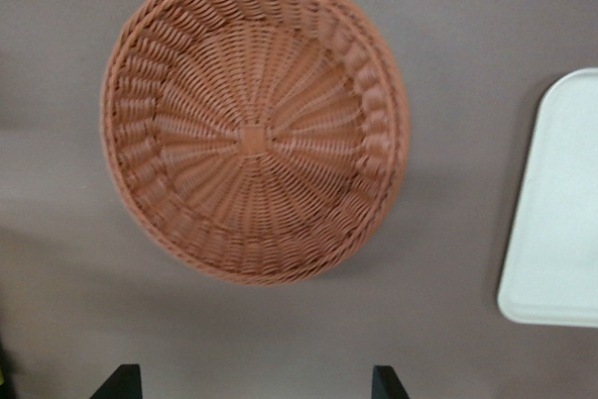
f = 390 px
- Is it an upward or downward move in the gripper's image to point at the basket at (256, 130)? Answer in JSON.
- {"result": "up"}
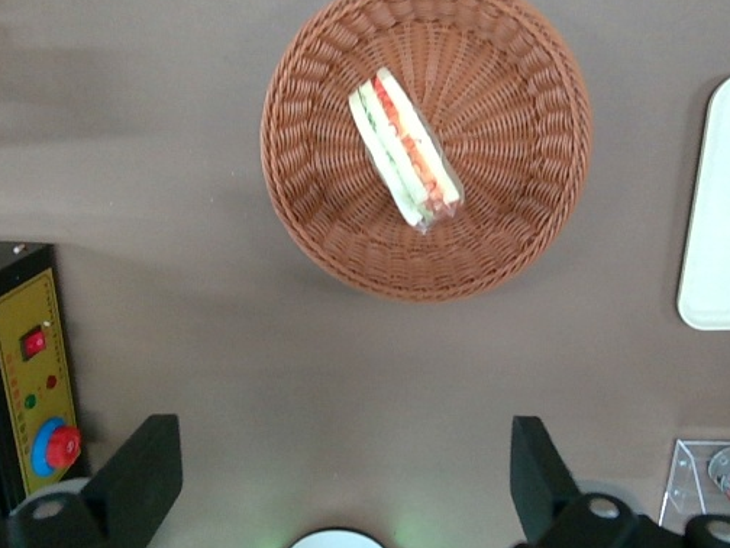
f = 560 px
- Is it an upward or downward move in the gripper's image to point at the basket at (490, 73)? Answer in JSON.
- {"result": "up"}
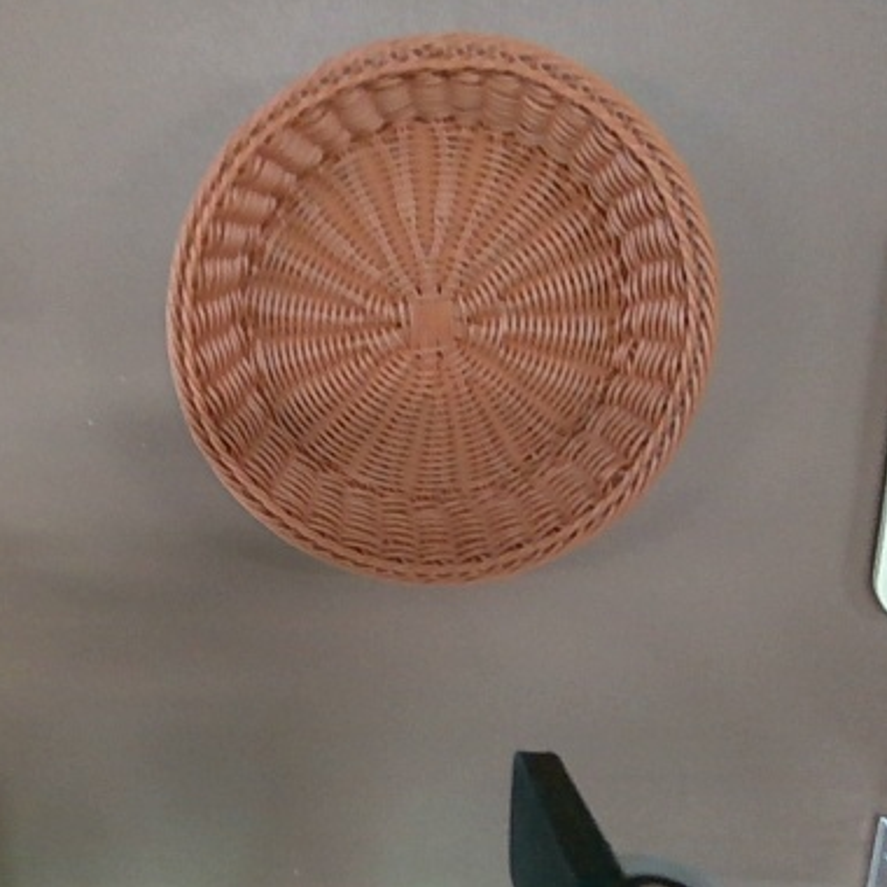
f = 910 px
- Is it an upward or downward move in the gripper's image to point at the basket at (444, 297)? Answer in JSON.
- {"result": "up"}
